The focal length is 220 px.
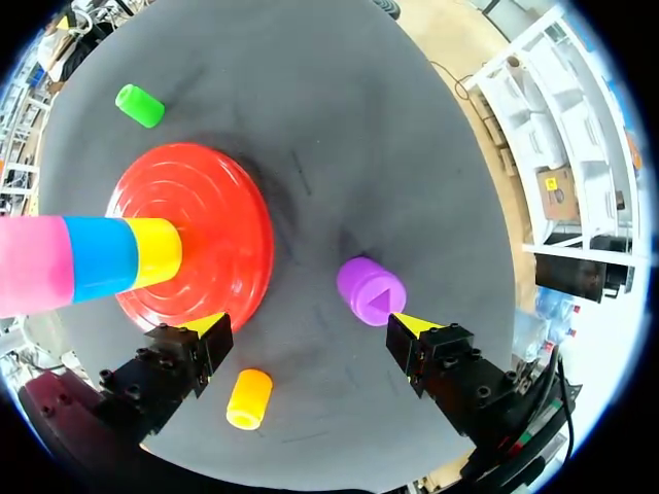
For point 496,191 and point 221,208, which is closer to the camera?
point 221,208

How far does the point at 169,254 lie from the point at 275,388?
0.490 feet

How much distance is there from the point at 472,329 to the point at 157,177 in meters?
0.32

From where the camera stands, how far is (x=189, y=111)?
0.15 meters

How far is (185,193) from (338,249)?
12.0cm

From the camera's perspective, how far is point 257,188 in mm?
158

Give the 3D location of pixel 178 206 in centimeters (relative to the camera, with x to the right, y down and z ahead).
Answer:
(-10.0, -2.5, 13.3)

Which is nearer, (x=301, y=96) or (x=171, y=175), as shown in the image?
(x=171, y=175)

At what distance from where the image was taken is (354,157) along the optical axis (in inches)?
6.24

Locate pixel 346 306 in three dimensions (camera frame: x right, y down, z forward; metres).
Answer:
(0.023, 0.051, 0.164)

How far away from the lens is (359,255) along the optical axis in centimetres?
16.2

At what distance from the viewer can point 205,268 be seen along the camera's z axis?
136 mm

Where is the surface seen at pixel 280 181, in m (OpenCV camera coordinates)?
(-0.027, -0.044, 0.158)

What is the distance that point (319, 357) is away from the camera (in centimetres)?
16.5

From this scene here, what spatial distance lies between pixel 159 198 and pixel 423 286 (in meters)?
0.22

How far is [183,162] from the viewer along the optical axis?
13.3 centimetres

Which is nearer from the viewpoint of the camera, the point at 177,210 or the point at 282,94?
the point at 177,210

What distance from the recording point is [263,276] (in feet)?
0.48

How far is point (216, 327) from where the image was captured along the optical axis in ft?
0.28

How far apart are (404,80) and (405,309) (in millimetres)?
211

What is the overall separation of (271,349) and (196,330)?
0.345 ft
